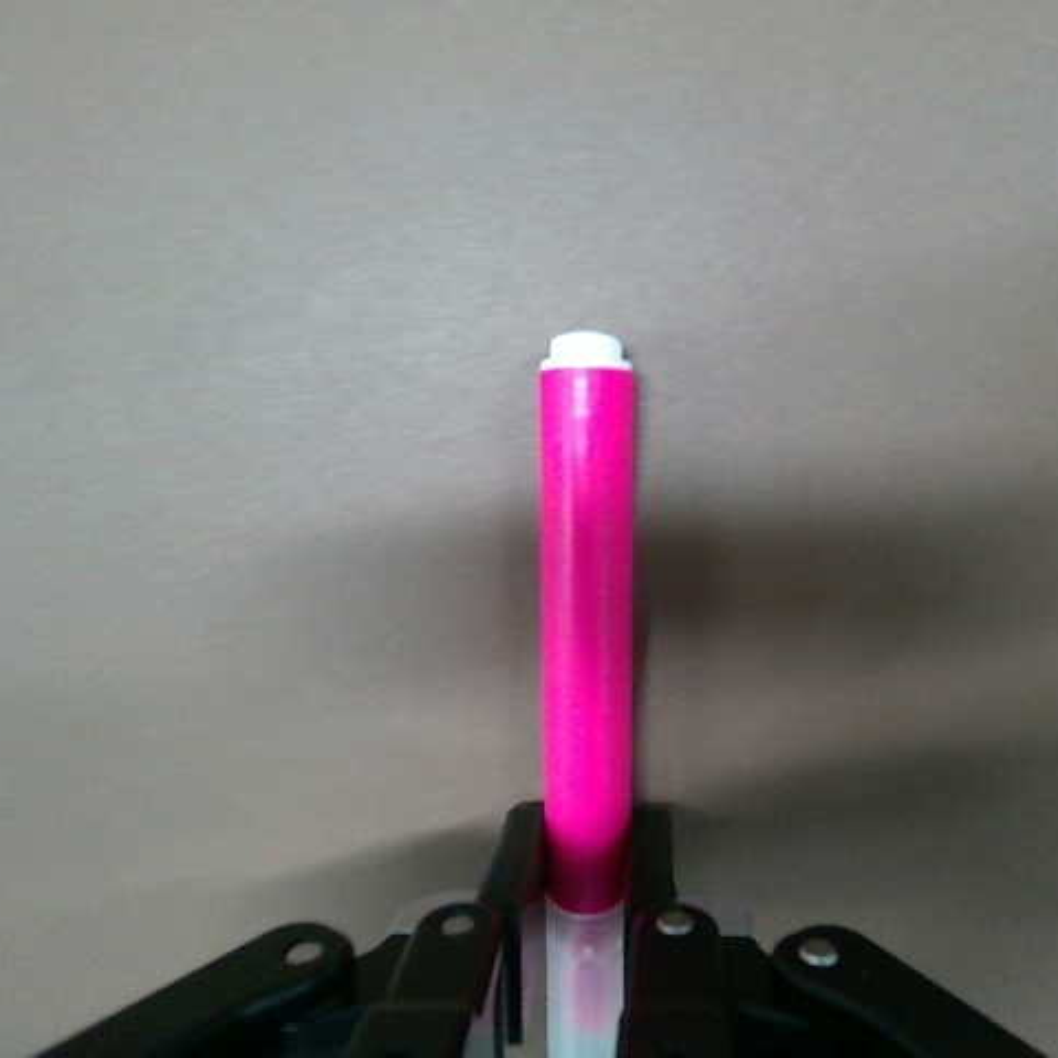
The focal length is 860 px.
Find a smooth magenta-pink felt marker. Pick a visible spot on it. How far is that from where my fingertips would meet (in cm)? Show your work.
Where the fingertips would meet: pixel (585, 861), depth ≈ 16.4 cm
Smooth magenta-pink felt marker: pixel (585, 375), depth ≈ 13.0 cm
Forward = object depth − fingertip depth = 13.0 − 16.4 = -3.4 cm
Right of the fingertips ≈ 0.2 cm
Down from the fingertips ≈ -8.7 cm
Straight-line distance = √(forward² + right² + down²) = √((-3.4)² + 0.2² + (-8.7)²) = 9.3 cm
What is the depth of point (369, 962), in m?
0.118
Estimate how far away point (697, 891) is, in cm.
15.6
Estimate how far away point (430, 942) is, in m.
0.114
